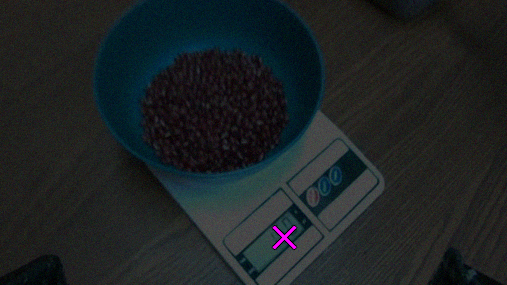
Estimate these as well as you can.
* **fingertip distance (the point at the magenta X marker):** 23 centimeters
